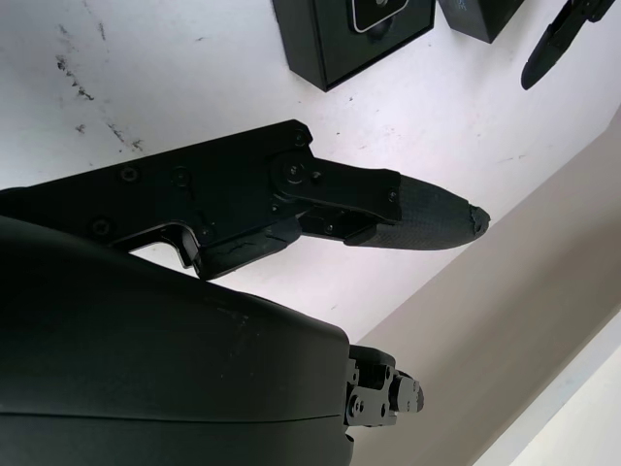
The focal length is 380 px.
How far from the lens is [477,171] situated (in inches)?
19.45

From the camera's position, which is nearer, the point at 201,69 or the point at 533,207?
the point at 201,69

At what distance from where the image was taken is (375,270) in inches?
19.13

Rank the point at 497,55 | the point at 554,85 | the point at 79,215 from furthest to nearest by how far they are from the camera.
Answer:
the point at 554,85
the point at 497,55
the point at 79,215

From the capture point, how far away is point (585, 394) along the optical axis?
53.8 centimetres

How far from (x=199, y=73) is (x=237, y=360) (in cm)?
18.4

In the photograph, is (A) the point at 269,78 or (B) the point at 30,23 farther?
(A) the point at 269,78

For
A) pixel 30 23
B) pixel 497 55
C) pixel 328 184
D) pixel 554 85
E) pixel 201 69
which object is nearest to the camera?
pixel 328 184

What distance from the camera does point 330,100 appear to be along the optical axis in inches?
10.77

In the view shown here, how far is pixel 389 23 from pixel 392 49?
16 millimetres

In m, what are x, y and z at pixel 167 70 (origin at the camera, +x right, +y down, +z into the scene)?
(-0.078, -0.084, 0.195)

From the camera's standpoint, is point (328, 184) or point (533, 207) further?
point (533, 207)

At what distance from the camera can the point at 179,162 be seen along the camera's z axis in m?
0.08

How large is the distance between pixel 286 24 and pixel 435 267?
490mm

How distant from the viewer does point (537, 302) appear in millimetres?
616

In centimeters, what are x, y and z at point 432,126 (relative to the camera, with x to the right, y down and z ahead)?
(11.1, -10.5, 37.2)

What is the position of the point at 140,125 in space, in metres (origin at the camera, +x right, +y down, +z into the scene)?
(-0.096, -0.058, 0.204)

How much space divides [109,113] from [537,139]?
55.3cm

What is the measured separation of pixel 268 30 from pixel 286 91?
0.04 m

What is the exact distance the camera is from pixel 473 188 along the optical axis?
0.52m

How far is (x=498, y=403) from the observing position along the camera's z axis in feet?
1.90

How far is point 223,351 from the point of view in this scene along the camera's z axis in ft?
0.21

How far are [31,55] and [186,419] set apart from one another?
6.87 inches
